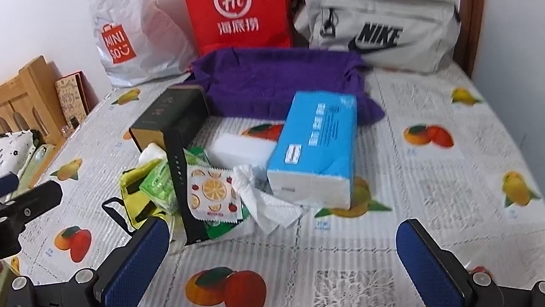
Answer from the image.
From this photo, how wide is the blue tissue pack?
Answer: 8.6 centimeters
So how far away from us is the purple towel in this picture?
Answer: 53.5 centimeters
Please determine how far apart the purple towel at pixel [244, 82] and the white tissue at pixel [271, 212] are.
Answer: 31.9 centimeters
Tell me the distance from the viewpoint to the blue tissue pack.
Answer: 27.6 centimeters
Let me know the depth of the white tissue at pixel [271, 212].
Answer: 29.5 centimeters
